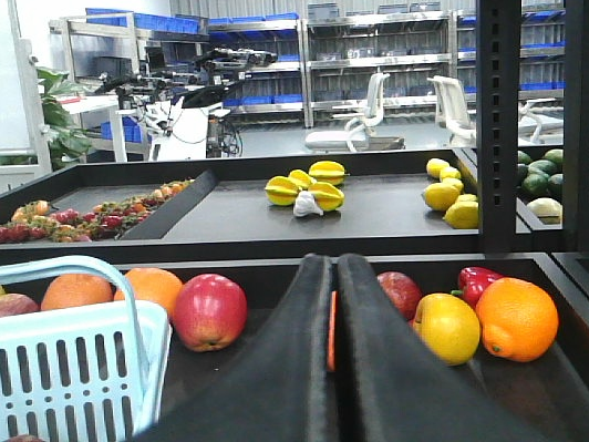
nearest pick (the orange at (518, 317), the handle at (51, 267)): handle
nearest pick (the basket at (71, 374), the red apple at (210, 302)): basket
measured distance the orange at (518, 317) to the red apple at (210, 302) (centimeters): 38
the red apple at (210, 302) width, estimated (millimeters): 93
